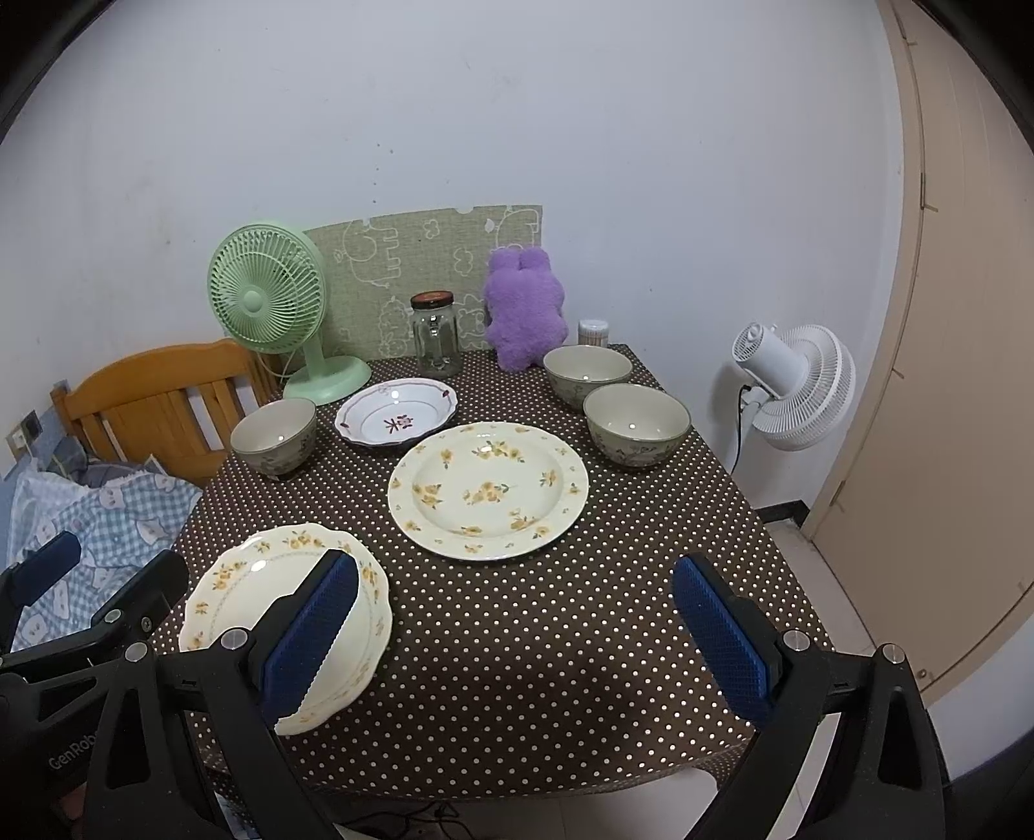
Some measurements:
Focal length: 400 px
Operator: For a person standing opposite the camera and facing it, which side of the green fan at (267, 287) is the purple plush toy on from their point of view, left or right?
Robot: Left
Operator: Sweeping your eyes across from the right edge, would the green fan at (267, 287) be seen before or after the midpoint?
Robot: After
Operator: Would the purple plush toy have to shift right in the image to move horizontally toward the white fan at (802, 369)?
Robot: Yes
Operator: To look directly at the big grey-green bowl at (285, 427), should a person sharing the camera's viewpoint turn right or left?
Robot: Left
